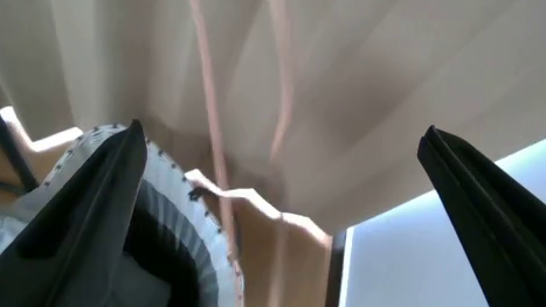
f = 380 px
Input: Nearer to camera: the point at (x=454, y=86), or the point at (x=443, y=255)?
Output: the point at (x=454, y=86)
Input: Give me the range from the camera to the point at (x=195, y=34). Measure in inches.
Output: 21.8 inches
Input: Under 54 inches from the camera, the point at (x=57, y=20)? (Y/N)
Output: Y
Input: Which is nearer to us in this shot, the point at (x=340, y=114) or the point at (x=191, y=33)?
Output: the point at (x=191, y=33)
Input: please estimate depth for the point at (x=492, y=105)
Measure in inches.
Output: 23.5 inches
